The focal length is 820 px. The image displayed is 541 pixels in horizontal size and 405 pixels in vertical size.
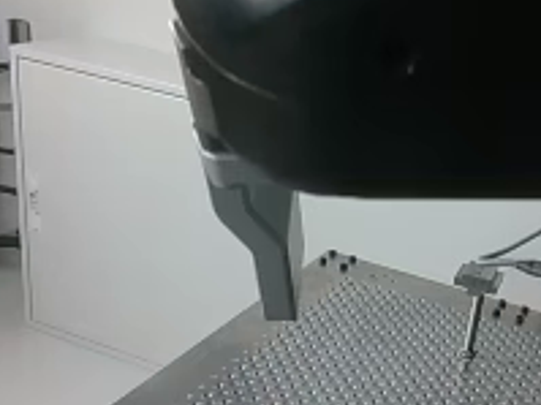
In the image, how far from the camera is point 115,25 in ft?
6.642

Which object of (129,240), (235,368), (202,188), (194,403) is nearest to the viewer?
(194,403)

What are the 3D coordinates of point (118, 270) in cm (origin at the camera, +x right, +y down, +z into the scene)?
(-35.2, 16.1, 199.5)

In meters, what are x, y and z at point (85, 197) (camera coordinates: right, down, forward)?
(-0.416, -0.010, 1.969)

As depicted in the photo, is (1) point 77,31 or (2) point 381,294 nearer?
(2) point 381,294

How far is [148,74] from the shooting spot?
1.807m

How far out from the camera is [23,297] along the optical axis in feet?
7.624

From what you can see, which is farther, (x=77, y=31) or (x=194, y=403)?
(x=77, y=31)

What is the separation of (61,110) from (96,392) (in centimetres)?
64.6

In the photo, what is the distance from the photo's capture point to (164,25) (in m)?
1.965

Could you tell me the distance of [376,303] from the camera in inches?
39.17

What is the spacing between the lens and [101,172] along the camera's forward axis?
1.918 m

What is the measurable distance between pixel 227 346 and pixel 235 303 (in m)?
0.985

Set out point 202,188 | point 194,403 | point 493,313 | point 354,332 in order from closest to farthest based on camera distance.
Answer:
point 194,403 < point 354,332 < point 493,313 < point 202,188

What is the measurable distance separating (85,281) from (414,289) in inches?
47.26

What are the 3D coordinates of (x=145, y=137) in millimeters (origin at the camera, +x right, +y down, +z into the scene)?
(-261, -137, 1824)

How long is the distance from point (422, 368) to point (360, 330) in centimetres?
9.8

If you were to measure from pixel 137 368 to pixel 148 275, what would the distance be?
0.262 metres

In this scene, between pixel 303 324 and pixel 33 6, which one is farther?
pixel 33 6

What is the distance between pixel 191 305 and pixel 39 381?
402 mm

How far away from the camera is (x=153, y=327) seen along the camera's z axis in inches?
78.71

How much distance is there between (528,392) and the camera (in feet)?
2.715

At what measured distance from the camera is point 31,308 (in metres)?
2.180
